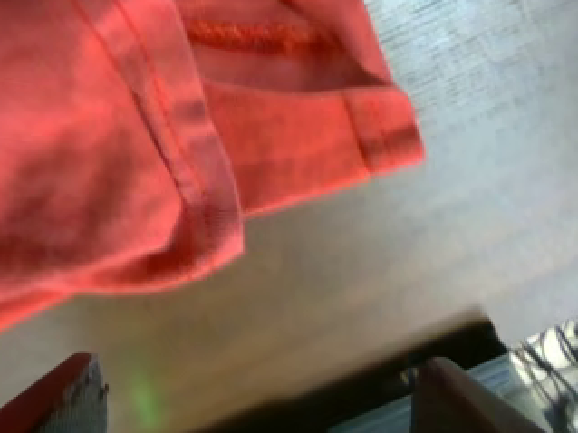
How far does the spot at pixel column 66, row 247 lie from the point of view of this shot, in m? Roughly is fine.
About 0.14 metres from the camera.

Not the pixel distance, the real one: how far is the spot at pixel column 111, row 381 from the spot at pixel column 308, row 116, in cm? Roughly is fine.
~15 centimetres

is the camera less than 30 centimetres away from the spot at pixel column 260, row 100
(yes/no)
Yes

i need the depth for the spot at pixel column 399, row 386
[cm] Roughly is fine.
32 centimetres, roughly.

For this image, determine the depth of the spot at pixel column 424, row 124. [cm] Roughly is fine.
About 17 centimetres.

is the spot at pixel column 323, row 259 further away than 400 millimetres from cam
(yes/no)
No

